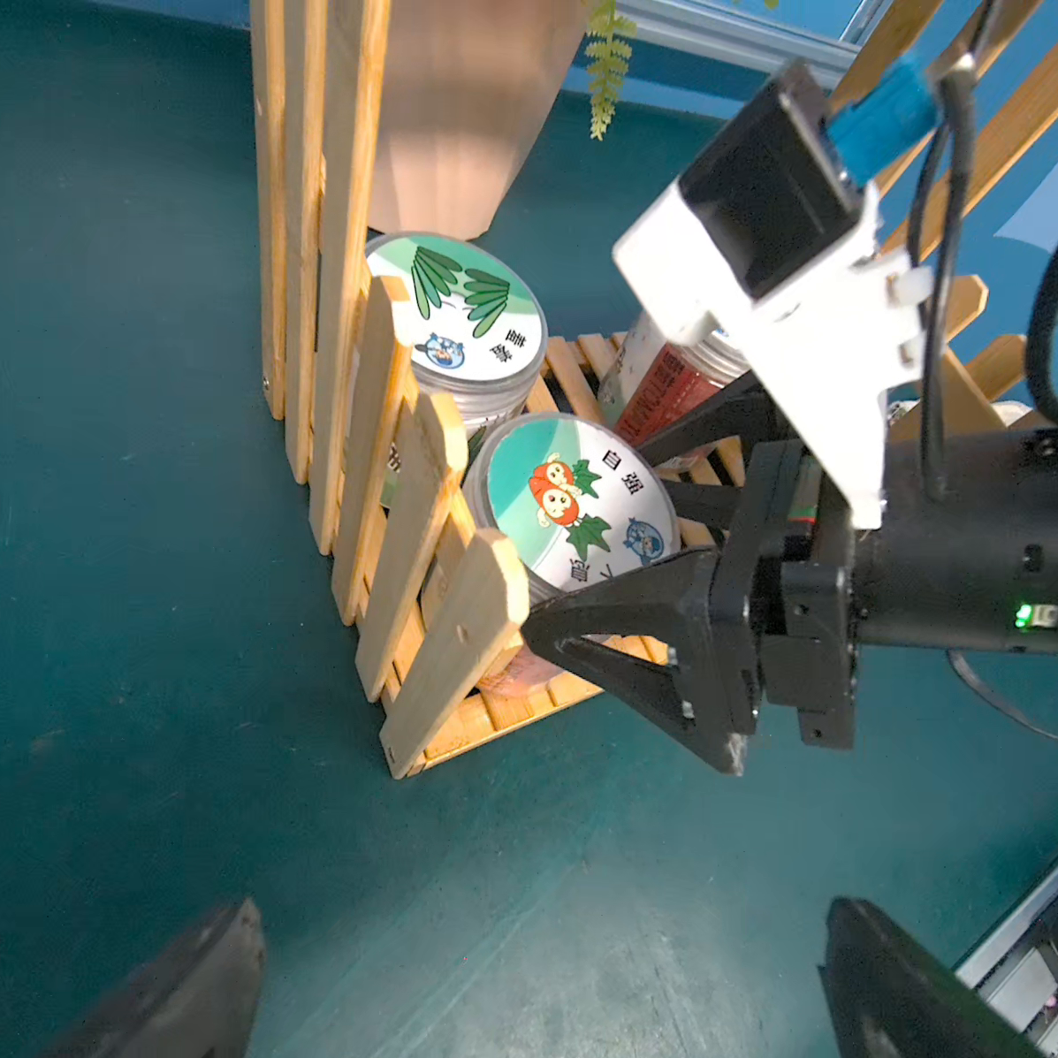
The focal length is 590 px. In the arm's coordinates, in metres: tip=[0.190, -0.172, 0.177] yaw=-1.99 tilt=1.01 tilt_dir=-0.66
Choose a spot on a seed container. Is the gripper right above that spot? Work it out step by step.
Seed container: at (575, 499)
Where the gripper would land: (390, 921)
Error right in the image ≈ 0.035 m
Error up in the image ≈ 0.122 m
Image right, in the arm's axes = (cos(yaw), sin(yaw)) = (cos(-1.99), sin(-1.99)) = (-0.407, -0.913)
Image up, in the arm's axes = (-sin(yaw), cos(yaw)) = (0.913, -0.407)
Move = error right × image right + error up × image up = 0.035 × (-0.407, -0.913) + 0.122 × (0.913, -0.407) = (0.097, -0.082) m
Target = tip + move = (0.190, -0.172) + (0.097, -0.082) = (0.287, -0.254) m
Distance to move = √(0.097² + (-0.082)²) = 0.127 m
Lined up (within 0.02 m)? 0.127 ≥ 0.02, so no
